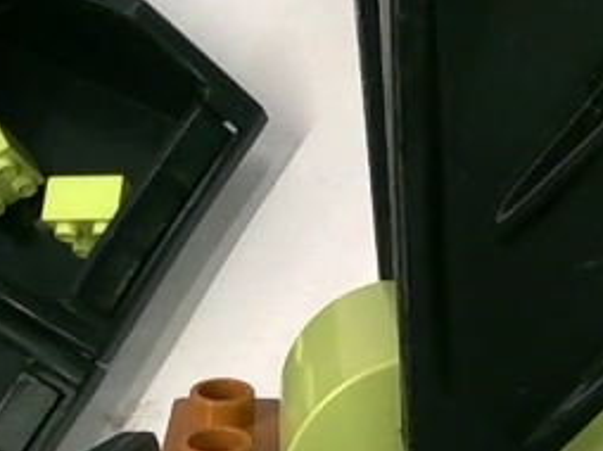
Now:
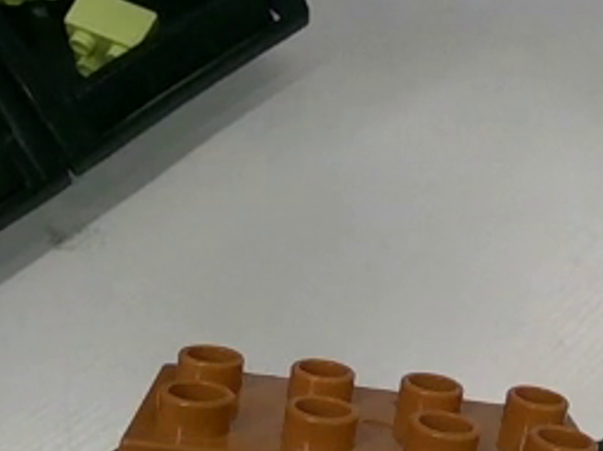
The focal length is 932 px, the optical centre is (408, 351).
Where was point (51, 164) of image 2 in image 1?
[79, 365]
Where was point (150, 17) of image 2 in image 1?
[117, 182]
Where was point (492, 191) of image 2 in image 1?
hidden
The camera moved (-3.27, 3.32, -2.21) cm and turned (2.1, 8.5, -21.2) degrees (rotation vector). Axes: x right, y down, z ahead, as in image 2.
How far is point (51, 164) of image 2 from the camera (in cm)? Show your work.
In image 1: (79, 365)
Lens distortion: small
Corrected for the turn = (79, 365) rotated by (-2.1, -8.5, 21.2) degrees = (-70, 246)
Shift in x = -70 − 51 = -121 px
Pixels from centre = -70 − 408 = -478 px
Depth = (focal length × move right − pixels from centre × move ahead) ÷ shift = (932 × (-3.27) − (-478) × (-2.21)) ÷ (-121) = (-3047.64 − 1056.38) ÷ (-121) = -4104.02 ÷ (-121) = 33.9 cm
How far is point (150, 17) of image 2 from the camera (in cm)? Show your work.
In image 1: (117, 182)
Lens distortion: small
Corrected for the turn = (117, 182) rotated by (-2.1, -8.5, 21.2) degrees = (44, 84)
Shift in x = 44 − 150 = -106 px
Pixels from centre = 44 − 408 = -364 px
Depth = (focal length × move right − pixels from centre × move ahead) ÷ shift = (932 × (-3.27) − (-364) × (-2.21)) ÷ (-106) = (-3047.64 − 804.44) ÷ (-106) = -3852.08 ÷ (-106) = 36.3 cm
